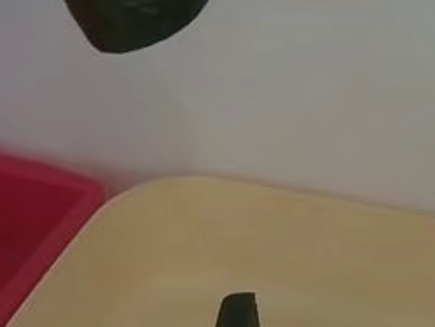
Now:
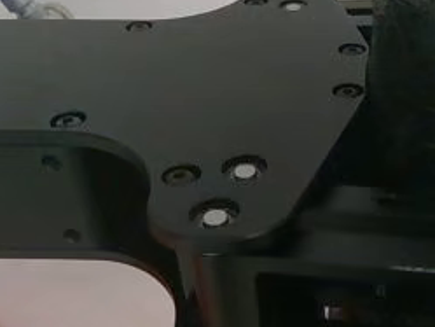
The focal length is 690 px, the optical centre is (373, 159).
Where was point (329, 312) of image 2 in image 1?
moved
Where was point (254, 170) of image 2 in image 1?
out of view
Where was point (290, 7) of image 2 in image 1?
out of view
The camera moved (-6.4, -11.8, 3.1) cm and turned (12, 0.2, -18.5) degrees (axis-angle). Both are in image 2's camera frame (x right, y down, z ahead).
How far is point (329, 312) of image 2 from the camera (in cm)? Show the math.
In image 1: it moved, so can't triangulate
Estimated depth ≈ 9.8 cm
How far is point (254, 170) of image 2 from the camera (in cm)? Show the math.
In image 1: out of view, so can't triangulate
Estimated depth ≈ 9.9 cm
